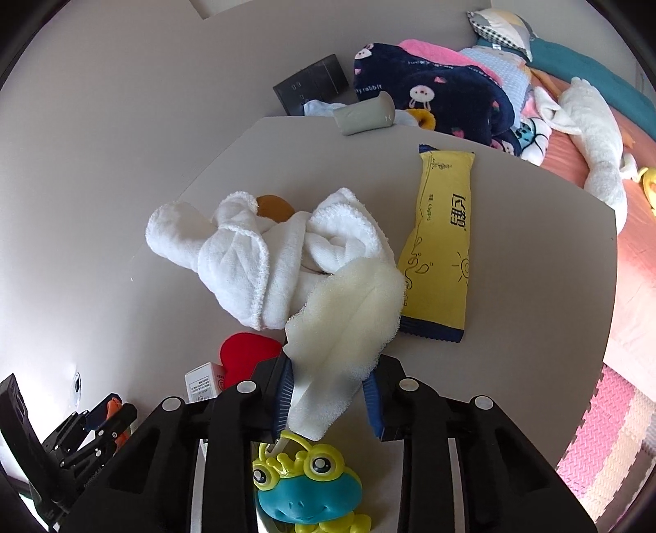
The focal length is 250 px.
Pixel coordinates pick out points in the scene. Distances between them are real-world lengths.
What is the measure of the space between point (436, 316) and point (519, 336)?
55 mm

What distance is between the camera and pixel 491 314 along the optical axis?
0.121m

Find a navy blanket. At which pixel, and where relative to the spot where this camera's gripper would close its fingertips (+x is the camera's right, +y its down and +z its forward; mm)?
(430, 94), offset (162, -323, 169)

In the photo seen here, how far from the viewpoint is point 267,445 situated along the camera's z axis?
0.106m

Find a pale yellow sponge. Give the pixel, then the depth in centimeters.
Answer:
(348, 324), 9.6 centimeters

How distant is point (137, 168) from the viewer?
253 mm

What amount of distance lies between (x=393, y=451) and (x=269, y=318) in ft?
0.322

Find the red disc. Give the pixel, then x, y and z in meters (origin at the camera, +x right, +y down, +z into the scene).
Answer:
(242, 356), at (-0.051, 0.048, 0.138)

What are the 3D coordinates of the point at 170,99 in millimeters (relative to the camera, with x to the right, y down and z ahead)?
(-221, -247, 235)

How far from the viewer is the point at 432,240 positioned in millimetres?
134

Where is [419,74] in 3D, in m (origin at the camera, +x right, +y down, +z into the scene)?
(0.155, -0.340, 0.303)

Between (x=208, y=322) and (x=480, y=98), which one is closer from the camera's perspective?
(x=208, y=322)

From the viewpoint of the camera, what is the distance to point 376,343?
92mm

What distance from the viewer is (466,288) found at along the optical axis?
0.405ft

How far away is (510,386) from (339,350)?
0.098 metres

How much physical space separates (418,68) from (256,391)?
49.6cm

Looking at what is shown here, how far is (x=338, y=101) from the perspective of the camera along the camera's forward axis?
1.439ft

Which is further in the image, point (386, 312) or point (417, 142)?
point (417, 142)

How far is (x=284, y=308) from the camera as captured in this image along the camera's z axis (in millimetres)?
126

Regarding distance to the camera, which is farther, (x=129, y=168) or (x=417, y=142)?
(x=129, y=168)

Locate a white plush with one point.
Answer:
[594, 135]
